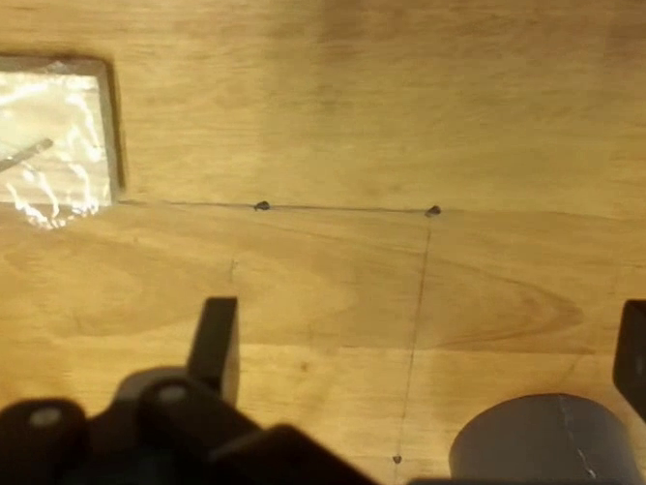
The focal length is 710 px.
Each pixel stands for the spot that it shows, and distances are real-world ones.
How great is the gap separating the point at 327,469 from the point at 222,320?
0.058 m

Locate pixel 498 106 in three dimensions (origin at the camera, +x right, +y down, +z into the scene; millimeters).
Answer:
(64, -50, 259)

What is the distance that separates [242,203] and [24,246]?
96 mm

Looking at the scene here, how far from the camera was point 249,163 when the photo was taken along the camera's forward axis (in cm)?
27.3

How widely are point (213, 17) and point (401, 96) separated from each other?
7.2 centimetres

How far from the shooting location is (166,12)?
0.239 meters

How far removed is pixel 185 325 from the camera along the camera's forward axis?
1.055 ft

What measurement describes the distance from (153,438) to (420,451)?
0.927 ft

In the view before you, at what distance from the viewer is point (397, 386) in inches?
13.49

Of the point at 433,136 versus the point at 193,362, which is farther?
the point at 433,136

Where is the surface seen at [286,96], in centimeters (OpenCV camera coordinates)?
(-1.3, -5.3, 25.7)

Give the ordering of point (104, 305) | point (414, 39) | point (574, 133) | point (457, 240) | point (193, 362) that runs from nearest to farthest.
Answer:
point (193, 362) → point (414, 39) → point (574, 133) → point (457, 240) → point (104, 305)

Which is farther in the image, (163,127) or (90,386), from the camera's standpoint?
(90,386)

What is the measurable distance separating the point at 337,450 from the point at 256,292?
111mm

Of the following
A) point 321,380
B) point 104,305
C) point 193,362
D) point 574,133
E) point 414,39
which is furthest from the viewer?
point 321,380

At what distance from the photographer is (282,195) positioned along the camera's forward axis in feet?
0.923

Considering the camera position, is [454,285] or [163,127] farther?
[454,285]

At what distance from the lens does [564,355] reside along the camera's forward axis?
33.0 centimetres

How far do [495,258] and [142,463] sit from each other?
0.214 m

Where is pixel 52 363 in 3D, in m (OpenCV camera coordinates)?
(-0.129, 0.058, 0.336)

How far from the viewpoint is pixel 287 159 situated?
27.2 centimetres

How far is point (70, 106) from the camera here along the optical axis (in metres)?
0.244

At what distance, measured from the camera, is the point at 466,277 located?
0.305 metres
